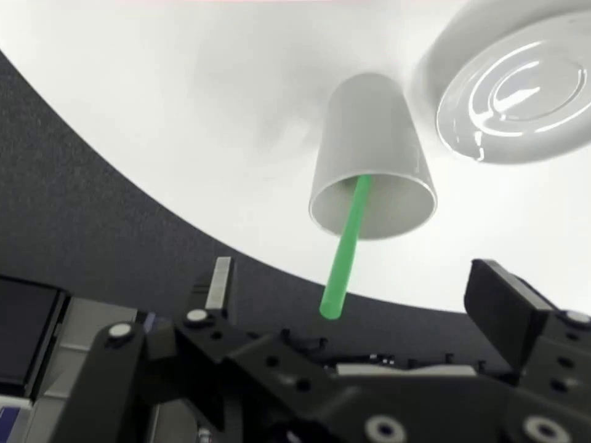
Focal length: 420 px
- How far from the camera would you say the point at 18,392 is? Tell me briefly.
- 2.40 metres, roughly.
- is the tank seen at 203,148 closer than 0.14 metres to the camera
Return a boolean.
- I can't find the tank in this picture.
- Any white cup in view? Return a boolean.
- true
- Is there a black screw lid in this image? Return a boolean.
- false
